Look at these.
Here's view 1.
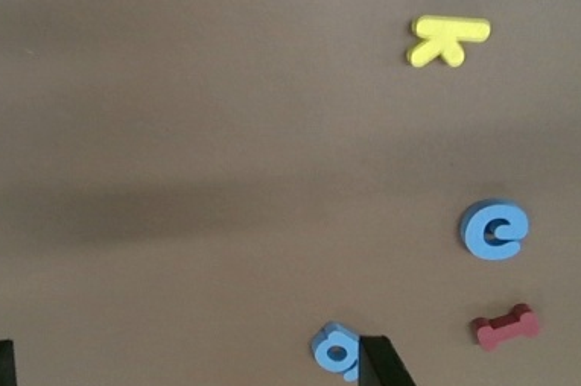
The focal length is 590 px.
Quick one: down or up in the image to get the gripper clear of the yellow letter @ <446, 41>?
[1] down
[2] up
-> [1]
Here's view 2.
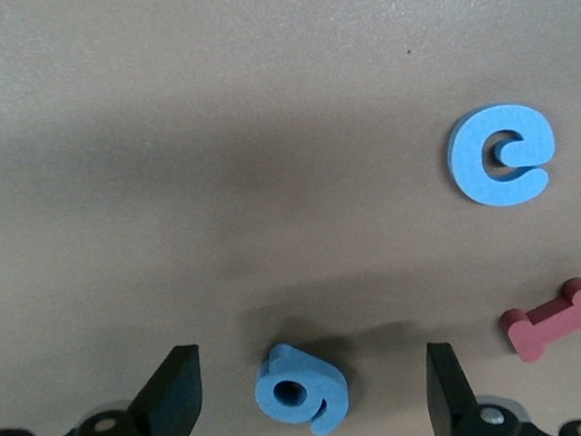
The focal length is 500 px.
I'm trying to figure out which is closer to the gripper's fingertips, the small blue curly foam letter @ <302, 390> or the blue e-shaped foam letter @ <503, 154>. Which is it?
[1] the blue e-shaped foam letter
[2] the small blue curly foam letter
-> [2]
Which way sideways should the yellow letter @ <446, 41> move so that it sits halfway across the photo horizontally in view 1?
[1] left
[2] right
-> [1]
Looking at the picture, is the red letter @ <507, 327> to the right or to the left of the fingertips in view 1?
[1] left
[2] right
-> [2]
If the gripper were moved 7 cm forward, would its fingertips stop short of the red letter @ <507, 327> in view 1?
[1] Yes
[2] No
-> [1]
